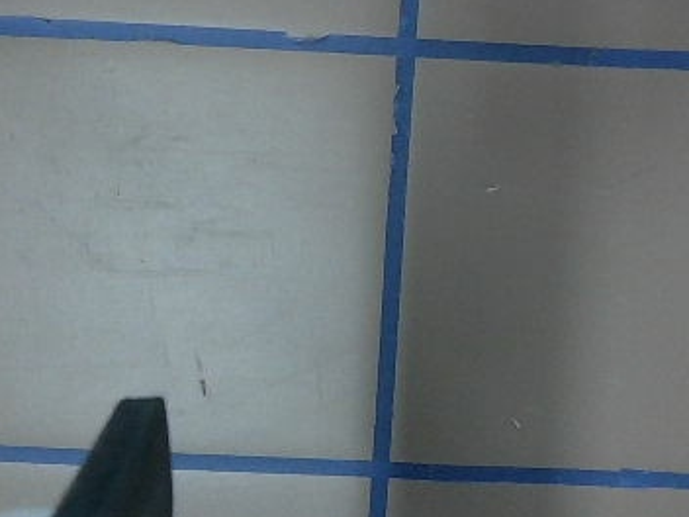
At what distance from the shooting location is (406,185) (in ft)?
1.61

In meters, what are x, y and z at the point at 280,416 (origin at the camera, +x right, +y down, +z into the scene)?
(-0.035, 0.088, 0.524)

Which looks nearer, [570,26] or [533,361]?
[570,26]

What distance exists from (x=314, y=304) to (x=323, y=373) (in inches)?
1.57

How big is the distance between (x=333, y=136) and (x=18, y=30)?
0.569ft

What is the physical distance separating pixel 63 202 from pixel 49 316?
2.53 inches

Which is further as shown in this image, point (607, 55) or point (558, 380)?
point (558, 380)

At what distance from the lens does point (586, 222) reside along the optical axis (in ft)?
1.62

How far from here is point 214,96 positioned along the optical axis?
483mm

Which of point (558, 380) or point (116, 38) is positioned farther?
point (558, 380)

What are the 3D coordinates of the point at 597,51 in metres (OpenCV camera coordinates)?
(0.134, -0.109, 0.473)

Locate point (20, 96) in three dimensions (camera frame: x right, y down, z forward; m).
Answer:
(-0.171, -0.086, 0.485)

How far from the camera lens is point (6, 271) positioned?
50.7cm

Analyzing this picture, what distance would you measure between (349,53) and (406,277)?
0.12 meters

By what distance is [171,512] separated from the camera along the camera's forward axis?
151 mm

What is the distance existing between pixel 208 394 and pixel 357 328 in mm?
92

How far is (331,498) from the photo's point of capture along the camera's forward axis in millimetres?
534

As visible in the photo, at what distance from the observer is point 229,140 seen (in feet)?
1.60

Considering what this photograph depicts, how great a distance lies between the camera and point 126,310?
1.677ft

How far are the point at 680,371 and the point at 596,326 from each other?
55 millimetres

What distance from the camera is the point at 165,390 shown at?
52.1cm
